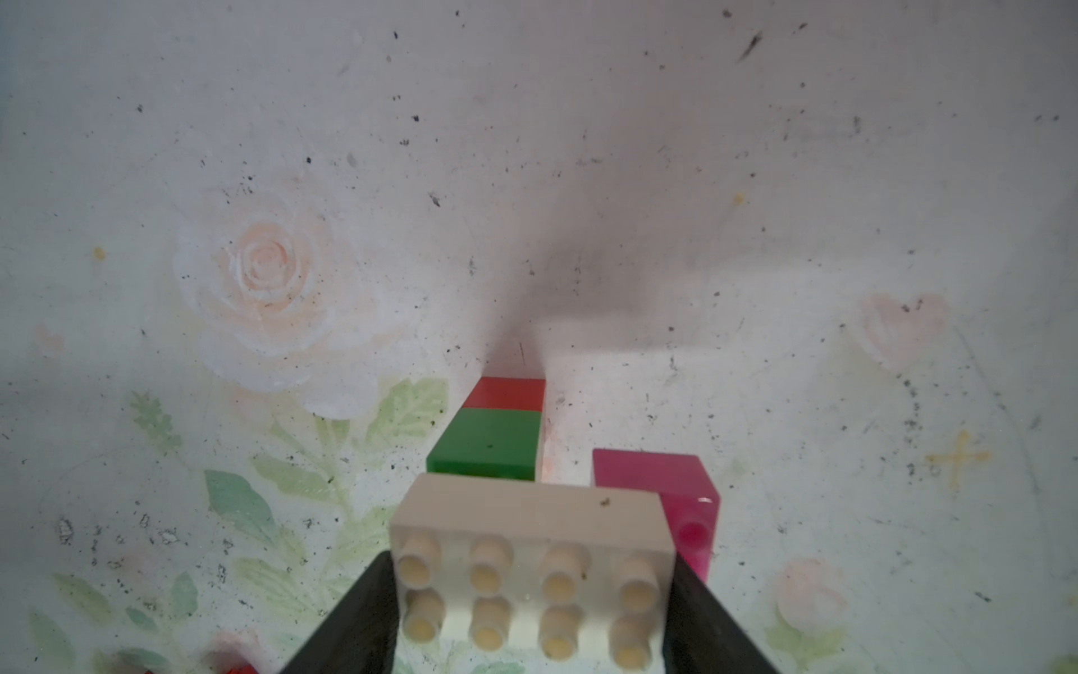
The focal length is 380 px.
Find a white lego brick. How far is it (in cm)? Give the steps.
Location: (522, 560)
Edges: (391, 550), (670, 584)
Apparent size = √((670 − 391)² + (584 − 550)²) = 281 px
Actual size ≈ 6.2 cm
Distance = focal length × actual size ÷ apparent size = 380 × 6.2 ÷ 281 = 8.4 cm
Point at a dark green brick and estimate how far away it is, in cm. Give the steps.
Location: (488, 443)
Edges: (439, 438), (539, 446)
Apparent size = √((539 − 439)² + (446 − 438)²) = 100 px
Actual size ≈ 3.5 cm
Distance = focal length × actual size ÷ apparent size = 380 × 3.5 ÷ 100 = 13.3 cm
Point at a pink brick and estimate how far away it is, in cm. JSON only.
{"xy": [694, 525], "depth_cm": 11.4}
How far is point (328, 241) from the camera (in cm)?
17.5
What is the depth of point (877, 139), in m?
0.147
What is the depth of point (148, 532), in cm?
22.4
